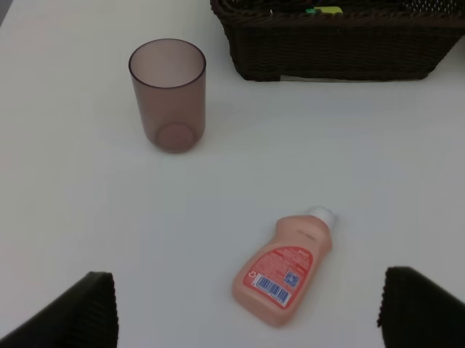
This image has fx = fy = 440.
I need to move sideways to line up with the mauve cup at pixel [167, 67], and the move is 2.7 in left.
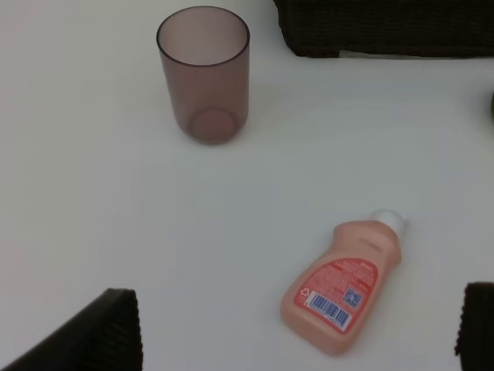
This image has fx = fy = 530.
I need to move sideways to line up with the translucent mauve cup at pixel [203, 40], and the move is 2.7 in left.
